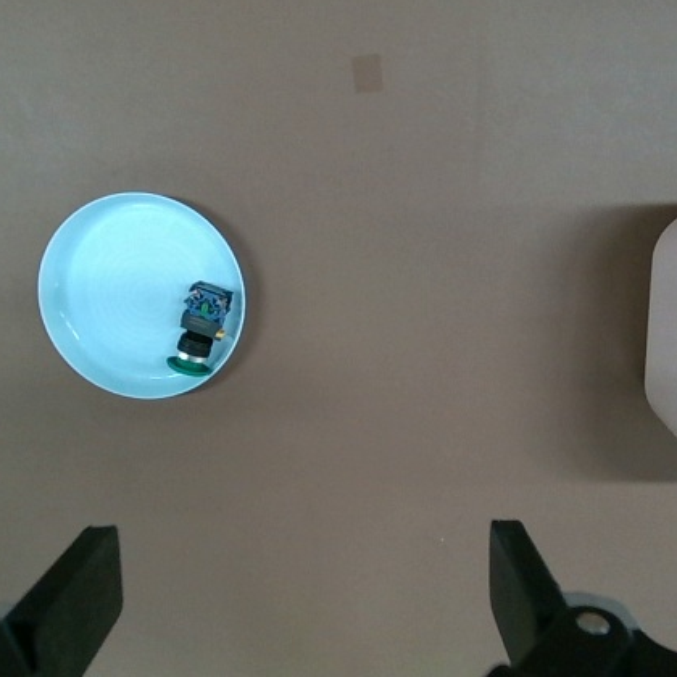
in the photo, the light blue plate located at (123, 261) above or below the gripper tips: above
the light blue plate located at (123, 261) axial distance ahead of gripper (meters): 0.402
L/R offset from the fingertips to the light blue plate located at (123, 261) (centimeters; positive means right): -19.3
